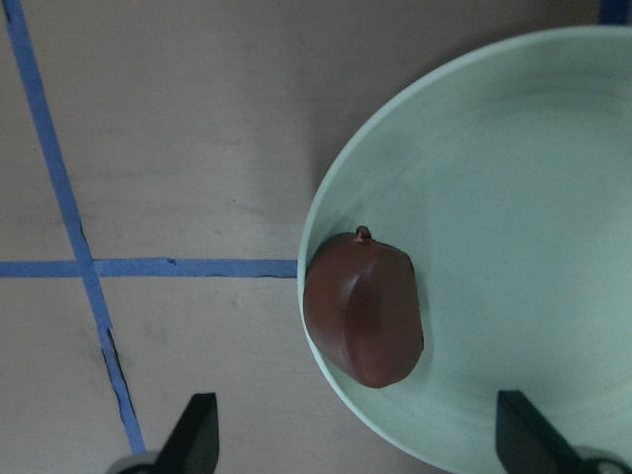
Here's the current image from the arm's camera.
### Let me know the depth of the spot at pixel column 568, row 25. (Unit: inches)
Around 6 in.

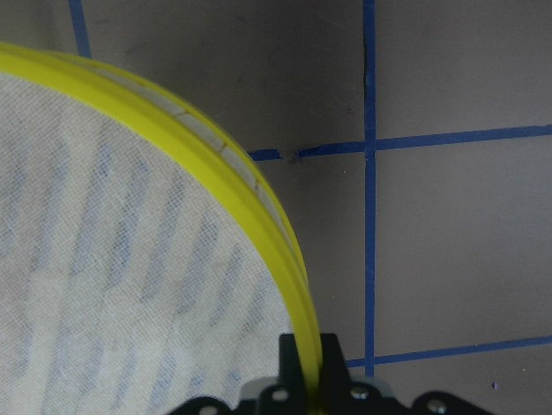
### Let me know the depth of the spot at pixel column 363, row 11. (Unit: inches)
Around 13 in.

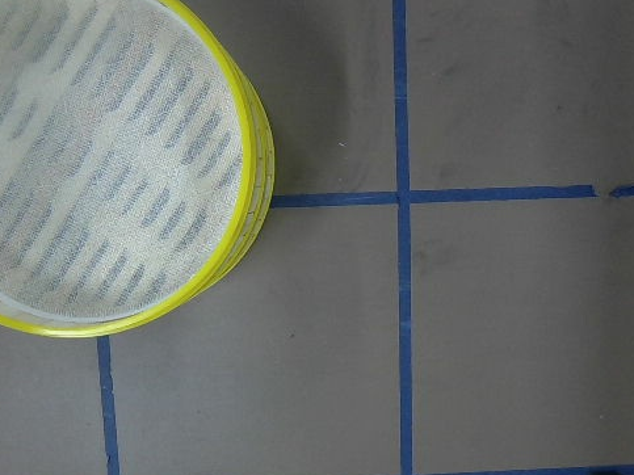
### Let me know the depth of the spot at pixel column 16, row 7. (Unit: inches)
Around 15 in.

